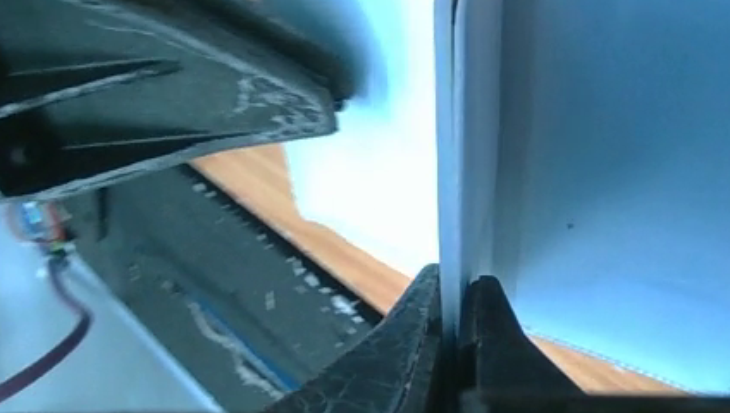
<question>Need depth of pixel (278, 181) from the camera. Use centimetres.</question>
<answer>The depth is 28.4 cm.</answer>
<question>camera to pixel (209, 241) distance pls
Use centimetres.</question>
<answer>34.2 cm, roughly.</answer>
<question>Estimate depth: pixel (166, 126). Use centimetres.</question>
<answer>It's about 17.9 cm away.</answer>
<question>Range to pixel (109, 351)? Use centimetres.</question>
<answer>Approximately 49.2 cm.</answer>
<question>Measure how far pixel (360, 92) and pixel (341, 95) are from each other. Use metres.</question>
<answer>They're about 0.005 m apart.</answer>
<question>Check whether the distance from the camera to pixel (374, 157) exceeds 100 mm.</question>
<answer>Yes.</answer>
